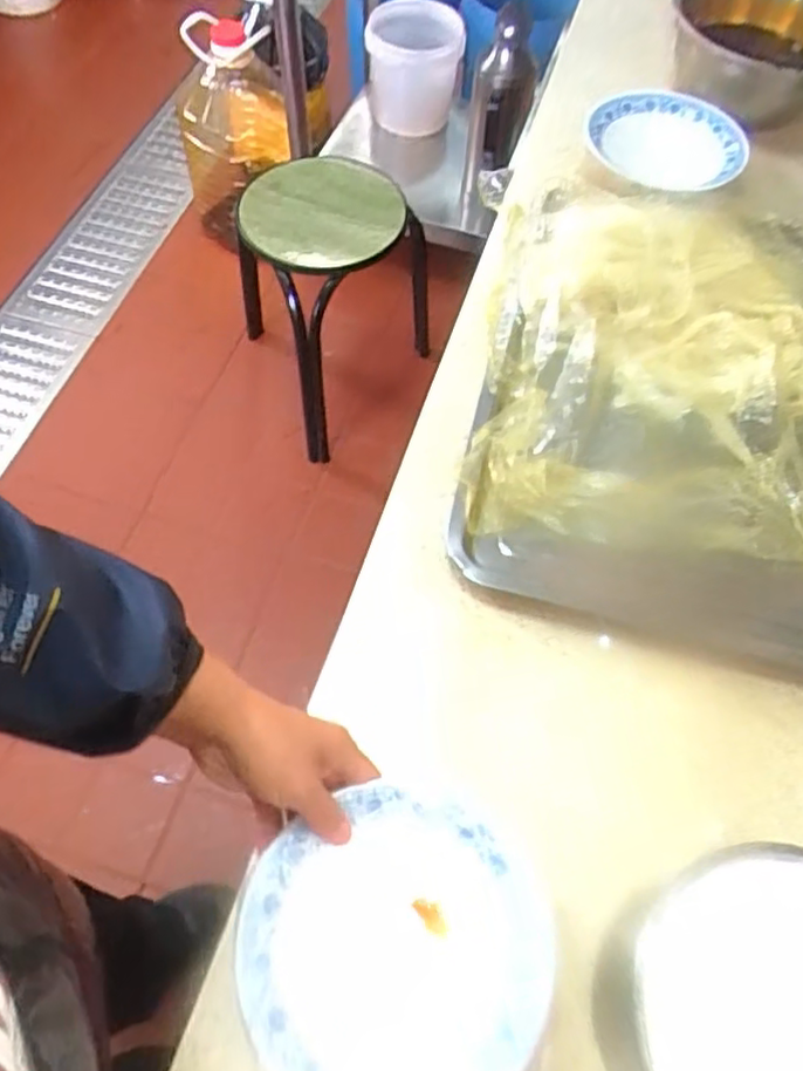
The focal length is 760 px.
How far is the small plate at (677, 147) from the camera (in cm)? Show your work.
Edges: (585, 125), (749, 158)
Actual span ≈ 17.7 cm
Apparent span = √((749 - 585)² + (158 - 125)²) = 167 px
Depth = focal length · actual span / apparent span = 760 · 17.7 / 167 = 80.6 cm
